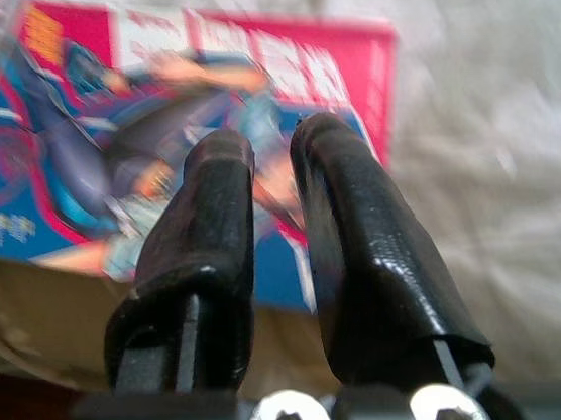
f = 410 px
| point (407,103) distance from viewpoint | 20.4cm |
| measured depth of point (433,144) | 19.7cm |
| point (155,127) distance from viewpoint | 19.6cm |
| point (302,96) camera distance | 19.9cm |
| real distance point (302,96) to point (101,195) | 10.9cm |
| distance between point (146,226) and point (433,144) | 14.3cm |
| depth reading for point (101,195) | 18.6cm |
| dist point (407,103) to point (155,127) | 12.8cm |
